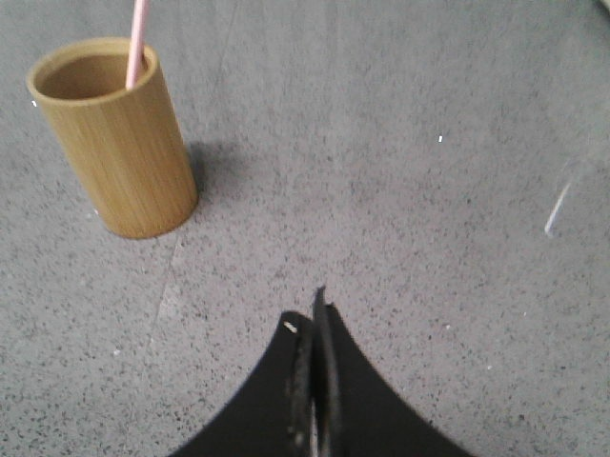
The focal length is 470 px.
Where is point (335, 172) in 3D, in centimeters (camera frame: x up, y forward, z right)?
(4.0, 41.9, 3.0)

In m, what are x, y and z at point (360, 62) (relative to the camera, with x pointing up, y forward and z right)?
(0.177, 0.537, 0.067)

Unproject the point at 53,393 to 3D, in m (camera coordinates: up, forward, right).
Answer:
(-0.111, 0.298, -0.156)

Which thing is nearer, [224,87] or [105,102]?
[105,102]

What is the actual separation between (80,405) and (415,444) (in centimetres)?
28.9

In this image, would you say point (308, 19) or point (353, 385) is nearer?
point (353, 385)

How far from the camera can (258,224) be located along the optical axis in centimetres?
38.3

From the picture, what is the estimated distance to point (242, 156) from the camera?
17.23 inches

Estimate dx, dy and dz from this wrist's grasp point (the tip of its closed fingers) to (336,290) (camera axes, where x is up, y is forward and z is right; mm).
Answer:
(-21, 222, 22)

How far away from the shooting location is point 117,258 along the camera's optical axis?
36.6 centimetres

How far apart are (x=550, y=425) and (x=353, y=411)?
0.851 ft

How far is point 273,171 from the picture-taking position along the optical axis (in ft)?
1.39

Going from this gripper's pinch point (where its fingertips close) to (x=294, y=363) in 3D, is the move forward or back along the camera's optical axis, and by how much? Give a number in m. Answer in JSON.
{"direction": "back", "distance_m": 0.030}

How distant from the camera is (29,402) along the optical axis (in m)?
0.29

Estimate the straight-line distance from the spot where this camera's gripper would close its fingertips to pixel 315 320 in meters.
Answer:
0.01

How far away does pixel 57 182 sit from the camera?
0.43 meters

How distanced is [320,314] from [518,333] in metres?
0.25

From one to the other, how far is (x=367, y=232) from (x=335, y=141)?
0.377ft

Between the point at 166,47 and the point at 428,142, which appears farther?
the point at 166,47

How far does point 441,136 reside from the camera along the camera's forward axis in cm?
44.5

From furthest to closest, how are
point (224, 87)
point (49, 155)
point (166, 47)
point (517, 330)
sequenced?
point (166, 47) → point (224, 87) → point (49, 155) → point (517, 330)

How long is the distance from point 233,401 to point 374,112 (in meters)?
0.43

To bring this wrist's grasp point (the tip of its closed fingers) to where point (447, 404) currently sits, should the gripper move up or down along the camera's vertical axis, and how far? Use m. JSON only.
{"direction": "down", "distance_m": 0.080}

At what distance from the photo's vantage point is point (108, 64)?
1.115 ft

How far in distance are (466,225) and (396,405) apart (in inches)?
12.66

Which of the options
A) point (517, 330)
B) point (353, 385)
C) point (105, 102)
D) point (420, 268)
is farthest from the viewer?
point (420, 268)

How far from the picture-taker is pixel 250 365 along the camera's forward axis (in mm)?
305
